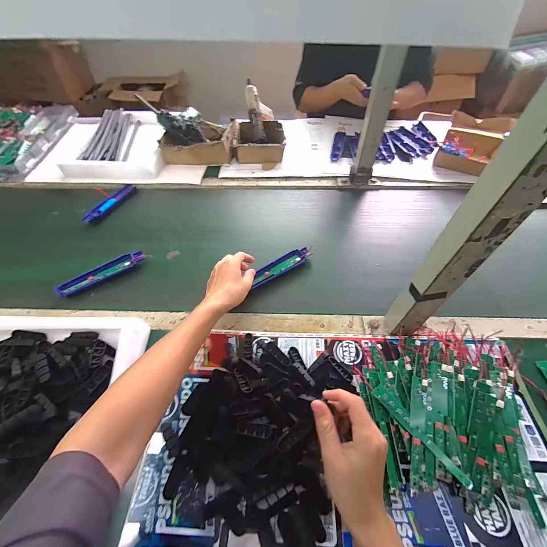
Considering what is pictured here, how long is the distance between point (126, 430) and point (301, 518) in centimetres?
23.3

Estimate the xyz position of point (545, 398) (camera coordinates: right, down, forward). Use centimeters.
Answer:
(41.8, 19.1, 40.2)

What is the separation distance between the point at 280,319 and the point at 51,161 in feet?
3.254

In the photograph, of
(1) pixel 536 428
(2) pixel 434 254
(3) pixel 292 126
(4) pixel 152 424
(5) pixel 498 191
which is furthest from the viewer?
(3) pixel 292 126

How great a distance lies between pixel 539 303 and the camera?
594 millimetres

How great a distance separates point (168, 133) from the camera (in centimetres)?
82.0

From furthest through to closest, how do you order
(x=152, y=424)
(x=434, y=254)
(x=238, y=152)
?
(x=238, y=152) → (x=434, y=254) → (x=152, y=424)

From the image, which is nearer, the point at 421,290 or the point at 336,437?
the point at 336,437

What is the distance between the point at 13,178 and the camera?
83.0 centimetres

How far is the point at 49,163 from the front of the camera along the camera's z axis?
2.905 feet

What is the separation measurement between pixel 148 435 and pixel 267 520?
182mm

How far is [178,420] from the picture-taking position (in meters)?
0.388

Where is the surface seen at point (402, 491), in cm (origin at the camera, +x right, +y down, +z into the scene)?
(16.5, 27.9, 33.4)

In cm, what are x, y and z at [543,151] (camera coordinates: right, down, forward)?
(20.6, -9.3, 20.0)

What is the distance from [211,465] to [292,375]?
15.9 centimetres

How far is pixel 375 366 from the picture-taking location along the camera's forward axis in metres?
0.423

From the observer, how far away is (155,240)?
0.701 meters

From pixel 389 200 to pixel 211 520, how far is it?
0.754 metres

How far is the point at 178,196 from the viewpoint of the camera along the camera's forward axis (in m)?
0.746

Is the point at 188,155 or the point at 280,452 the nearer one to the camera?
the point at 280,452

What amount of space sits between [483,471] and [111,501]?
0.423m

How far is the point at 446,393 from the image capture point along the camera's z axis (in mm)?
364

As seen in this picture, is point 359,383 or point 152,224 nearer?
point 359,383
